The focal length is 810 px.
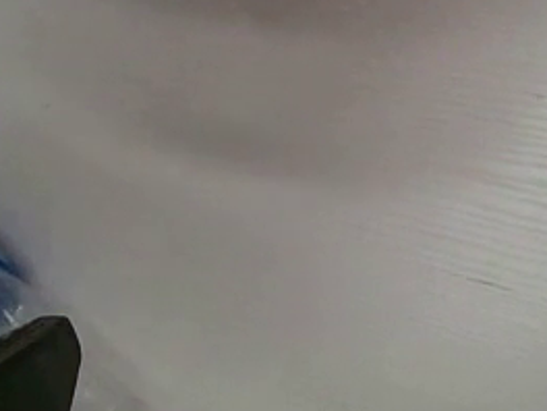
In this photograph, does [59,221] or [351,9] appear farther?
[59,221]

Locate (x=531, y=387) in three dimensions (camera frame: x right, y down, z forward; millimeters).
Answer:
(101, 71, 307)

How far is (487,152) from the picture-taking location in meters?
0.330

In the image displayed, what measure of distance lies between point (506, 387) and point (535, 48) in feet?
0.453

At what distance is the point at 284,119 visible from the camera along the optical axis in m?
0.373

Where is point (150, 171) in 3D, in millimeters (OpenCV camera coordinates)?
(-58, -16, 399)

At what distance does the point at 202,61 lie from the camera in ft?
1.303

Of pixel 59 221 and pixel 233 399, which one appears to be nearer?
pixel 233 399

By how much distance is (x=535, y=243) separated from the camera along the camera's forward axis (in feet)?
1.035

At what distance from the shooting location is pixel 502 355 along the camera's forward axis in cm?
31.4

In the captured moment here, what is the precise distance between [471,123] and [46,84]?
0.225m

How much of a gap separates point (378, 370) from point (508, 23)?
0.155 m

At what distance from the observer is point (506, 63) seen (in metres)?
0.333

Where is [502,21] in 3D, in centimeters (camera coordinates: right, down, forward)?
(9.6, -7.7, 33.7)

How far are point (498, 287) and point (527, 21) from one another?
111mm

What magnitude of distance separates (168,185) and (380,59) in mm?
116

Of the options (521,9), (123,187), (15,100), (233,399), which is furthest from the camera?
(15,100)

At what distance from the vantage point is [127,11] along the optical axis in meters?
0.421

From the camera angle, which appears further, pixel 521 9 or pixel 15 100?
pixel 15 100

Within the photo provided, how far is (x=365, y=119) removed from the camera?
356mm

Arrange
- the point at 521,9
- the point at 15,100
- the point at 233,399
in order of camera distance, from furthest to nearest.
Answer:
1. the point at 15,100
2. the point at 233,399
3. the point at 521,9

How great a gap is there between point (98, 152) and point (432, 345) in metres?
0.193

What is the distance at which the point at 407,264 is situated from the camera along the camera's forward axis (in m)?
0.337
